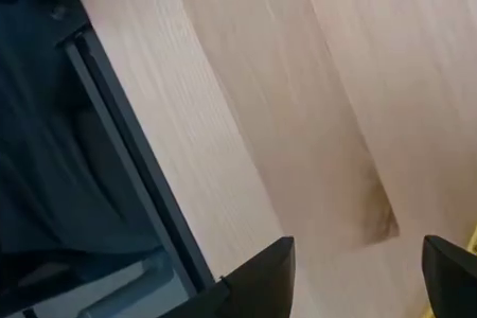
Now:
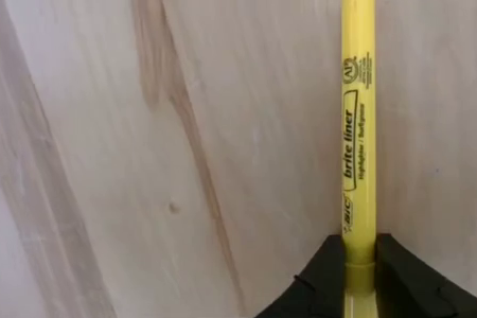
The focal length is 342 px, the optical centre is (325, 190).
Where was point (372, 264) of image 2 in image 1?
on the gripper
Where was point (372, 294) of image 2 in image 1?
on the gripper
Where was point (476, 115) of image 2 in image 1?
out of view
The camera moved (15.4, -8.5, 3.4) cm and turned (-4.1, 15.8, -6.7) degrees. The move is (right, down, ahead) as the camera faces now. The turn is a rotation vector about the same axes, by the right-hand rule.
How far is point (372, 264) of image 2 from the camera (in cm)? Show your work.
Same point in image 1: it moves with the camera, so can't triangulate
Estimated depth ≈ 7.0 cm
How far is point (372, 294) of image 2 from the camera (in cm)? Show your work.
Same point in image 1: it moves with the camera, so can't triangulate
Estimated depth ≈ 7.0 cm
